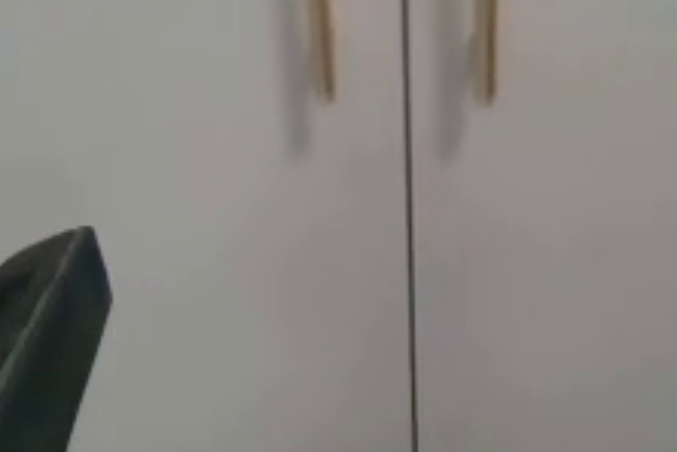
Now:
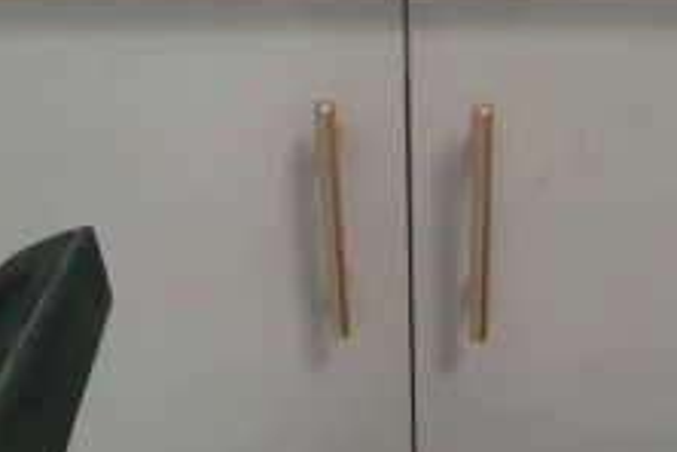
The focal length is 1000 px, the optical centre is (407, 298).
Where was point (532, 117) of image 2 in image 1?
out of view
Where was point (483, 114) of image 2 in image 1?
out of view
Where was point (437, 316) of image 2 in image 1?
[436, 82]
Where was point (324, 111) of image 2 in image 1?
out of view
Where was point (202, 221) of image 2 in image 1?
out of view
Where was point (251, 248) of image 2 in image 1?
out of view
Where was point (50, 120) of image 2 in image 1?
out of view
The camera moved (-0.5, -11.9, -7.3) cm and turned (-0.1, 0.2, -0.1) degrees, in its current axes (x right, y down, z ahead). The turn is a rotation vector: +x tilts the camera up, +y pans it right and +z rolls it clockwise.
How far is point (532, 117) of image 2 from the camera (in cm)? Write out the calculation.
In image 1: out of view, so can't triangulate
Depth ≈ 49.7 cm
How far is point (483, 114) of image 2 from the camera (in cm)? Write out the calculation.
In image 1: out of view, so can't triangulate
Depth ≈ 47.8 cm
